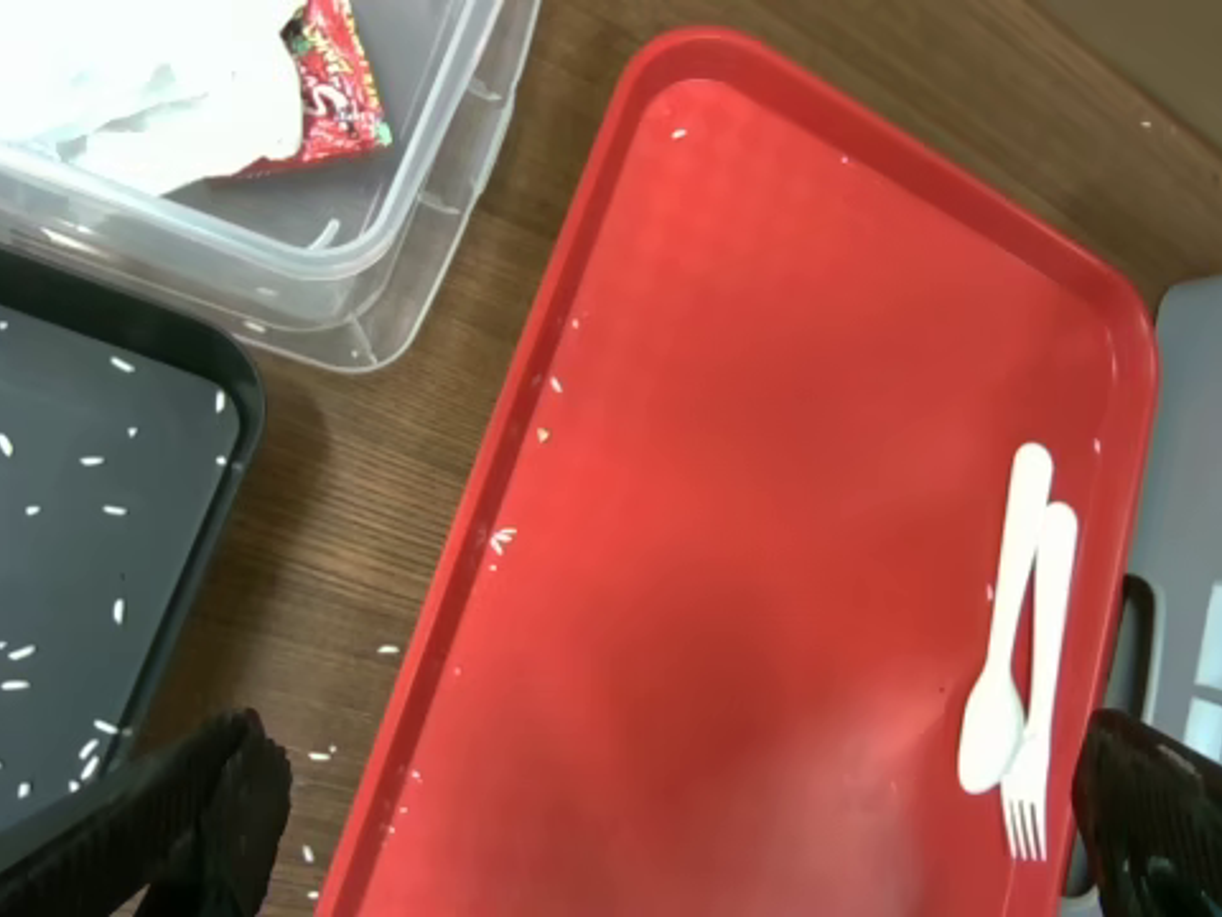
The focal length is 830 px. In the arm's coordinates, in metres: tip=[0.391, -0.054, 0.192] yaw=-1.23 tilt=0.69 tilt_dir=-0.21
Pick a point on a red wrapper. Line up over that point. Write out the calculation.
Red wrapper: at (337, 75)
Where the gripper would land: (443, 623)
Offset right in the picture: about -0.043 m
Offset up in the picture: about 0.170 m
Picture right, in the arm's axes = (cos(yaw), sin(yaw)) = (cos(-1.23), sin(-1.23)) = (0.334, -0.942)
Picture up, in the arm's axes = (-sin(yaw), cos(yaw)) = (0.942, 0.334)
Move = offset right * picture right + offset up * picture up = -0.043 * (0.334, -0.942) + 0.170 * (0.942, 0.334) = (0.146, 0.097) m
Goal = tip + move = (0.391, -0.054) + (0.146, 0.097) = (0.537, 0.043) m
Length of the move = sqrt(0.146^2 + 0.097^2) = 0.175 m
Lined up to begin with (within 0.02 m)? 0.175 >= 0.02, so no
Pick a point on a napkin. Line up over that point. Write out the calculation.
Napkin: at (169, 115)
Where the gripper would land: (443, 623)
Offset right in the picture: about -0.087 m
Offset up in the picture: about 0.149 m
Picture right, in the arm's axes = (cos(yaw), sin(yaw)) = (cos(-1.23), sin(-1.23)) = (0.334, -0.942)
Picture up, in the arm's axes = (-sin(yaw), cos(yaw)) = (0.942, 0.334)
Move = offset right * picture right + offset up * picture up = -0.087 * (0.334, -0.942) + 0.149 * (0.942, 0.334) = (0.111, 0.132) m
Goal = tip + move = (0.391, -0.054) + (0.111, 0.132) = (0.502, 0.078) m
Length of the move = sqrt(0.111^2 + 0.132^2) = 0.172 m
Lined up to begin with (within 0.02 m)? 0.172 >= 0.02, so no
